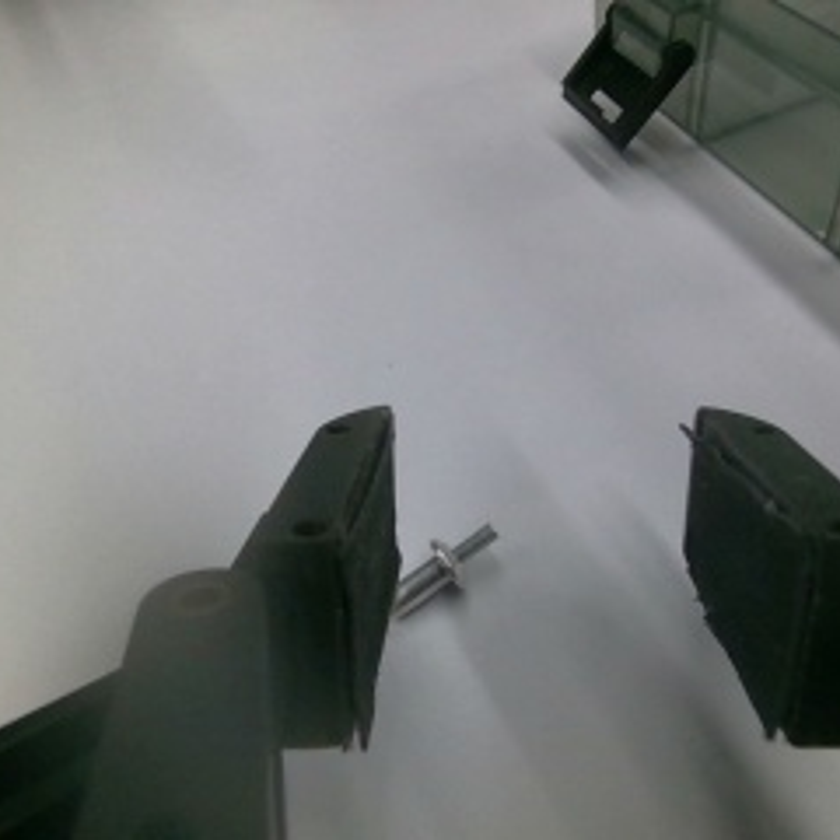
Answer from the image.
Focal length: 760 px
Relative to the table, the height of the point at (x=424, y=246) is 0.0 inches.
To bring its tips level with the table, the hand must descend 0.7 inches.
